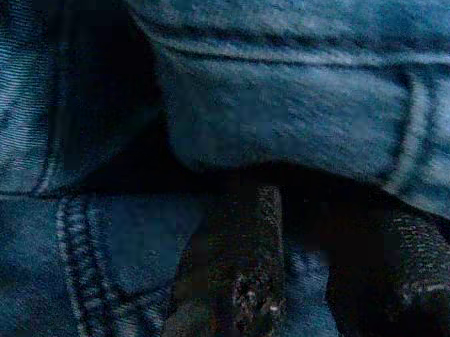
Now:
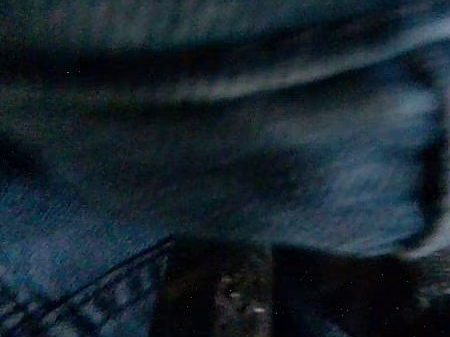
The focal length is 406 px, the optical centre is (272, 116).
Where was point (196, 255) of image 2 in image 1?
on the gripper
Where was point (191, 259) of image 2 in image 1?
on the gripper
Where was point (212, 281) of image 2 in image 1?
on the gripper
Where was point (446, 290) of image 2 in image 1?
on the gripper
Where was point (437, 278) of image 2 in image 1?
on the gripper
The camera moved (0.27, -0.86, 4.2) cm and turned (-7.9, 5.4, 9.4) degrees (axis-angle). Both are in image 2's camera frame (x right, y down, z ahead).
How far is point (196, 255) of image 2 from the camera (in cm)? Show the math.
Match in image 1: it moves with the camera, so can't triangulate
Depth by eye ≈ 6.3 cm
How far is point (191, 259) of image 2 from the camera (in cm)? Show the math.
Match in image 1: it moves with the camera, so can't triangulate
Depth by eye ≈ 6.2 cm
